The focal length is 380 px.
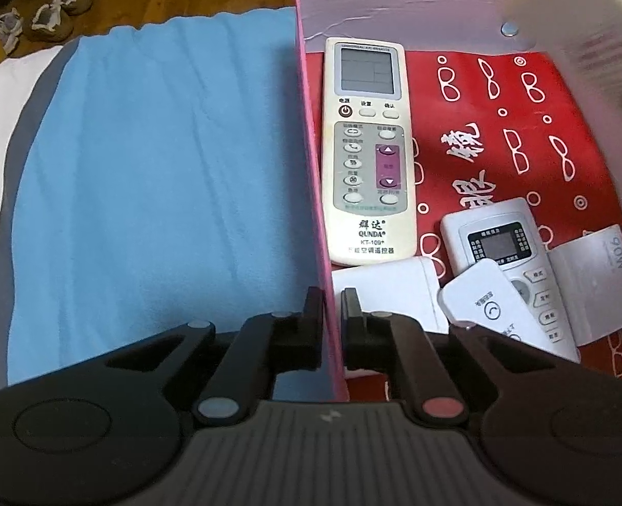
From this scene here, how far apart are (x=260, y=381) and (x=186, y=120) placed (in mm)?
220

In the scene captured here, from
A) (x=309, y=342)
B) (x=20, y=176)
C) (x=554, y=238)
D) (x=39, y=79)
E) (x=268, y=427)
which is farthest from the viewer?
(x=39, y=79)

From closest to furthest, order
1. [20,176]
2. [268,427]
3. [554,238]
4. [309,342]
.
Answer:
[268,427]
[309,342]
[554,238]
[20,176]

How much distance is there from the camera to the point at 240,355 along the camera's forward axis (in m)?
0.083

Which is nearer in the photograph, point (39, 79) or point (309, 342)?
point (309, 342)

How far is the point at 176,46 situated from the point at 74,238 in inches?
6.92

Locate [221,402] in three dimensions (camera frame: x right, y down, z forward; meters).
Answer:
(-0.016, 0.027, 0.065)

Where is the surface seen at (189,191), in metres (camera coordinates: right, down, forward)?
(-0.076, -0.037, 0.230)

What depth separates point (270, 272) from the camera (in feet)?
0.707

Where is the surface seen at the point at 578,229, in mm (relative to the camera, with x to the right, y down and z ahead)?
(166, -10, 196)

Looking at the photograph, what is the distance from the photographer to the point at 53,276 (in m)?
0.211

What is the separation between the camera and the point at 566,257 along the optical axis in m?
0.173

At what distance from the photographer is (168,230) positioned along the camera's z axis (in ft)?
0.731

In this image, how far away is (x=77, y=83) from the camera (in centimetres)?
26.0

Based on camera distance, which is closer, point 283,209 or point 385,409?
point 385,409

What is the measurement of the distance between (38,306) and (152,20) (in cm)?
94.3

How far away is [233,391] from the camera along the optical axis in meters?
0.068

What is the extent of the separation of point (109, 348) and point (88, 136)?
0.155m

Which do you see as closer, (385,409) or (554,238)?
(385,409)

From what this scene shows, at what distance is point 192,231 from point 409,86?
0.553 ft

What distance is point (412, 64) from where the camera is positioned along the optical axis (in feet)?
0.778

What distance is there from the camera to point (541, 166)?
0.691 ft

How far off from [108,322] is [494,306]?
21.3 cm
